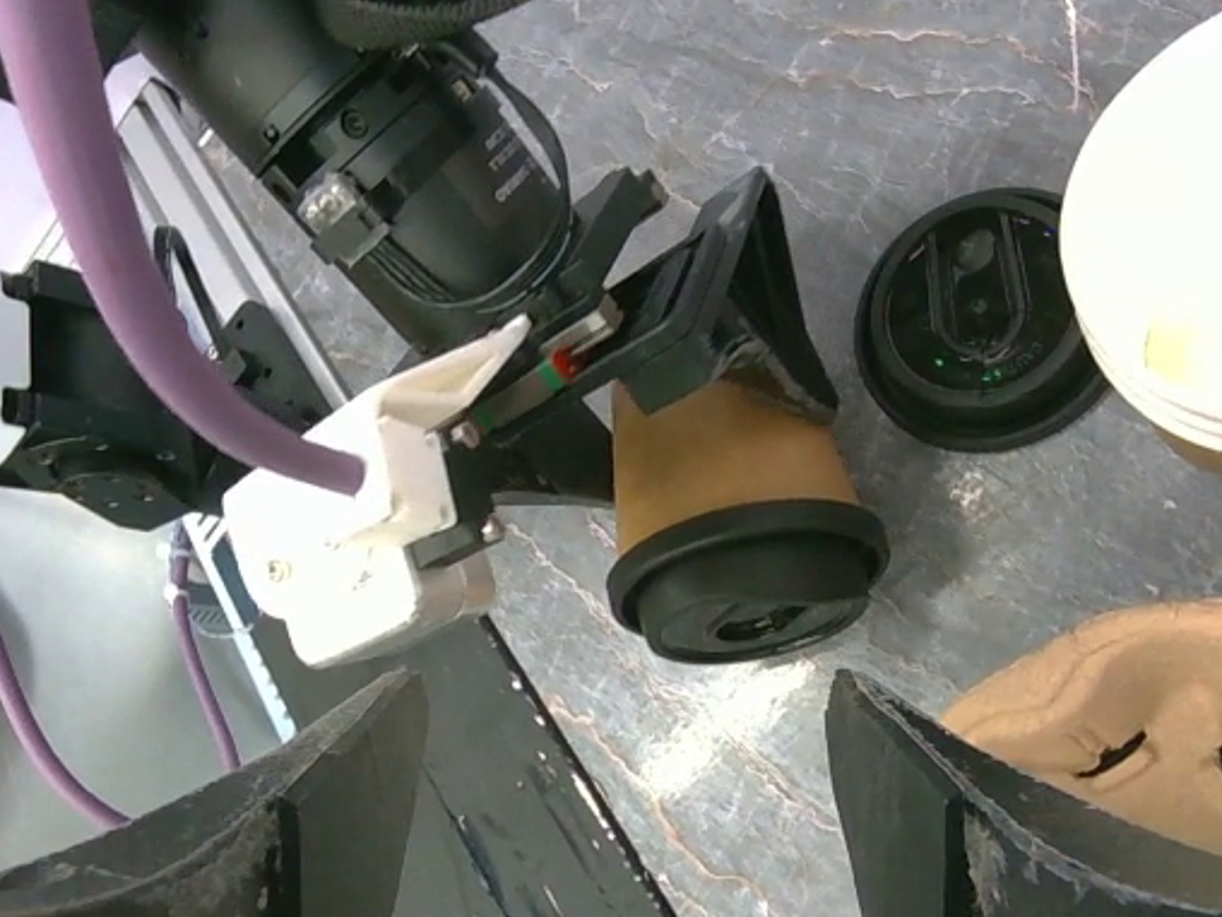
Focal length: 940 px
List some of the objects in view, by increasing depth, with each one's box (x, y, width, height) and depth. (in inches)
black plastic lid: [609, 501, 279, 163], 10.0 in
black plastic lid: [856, 190, 251, 262], 12.0 in

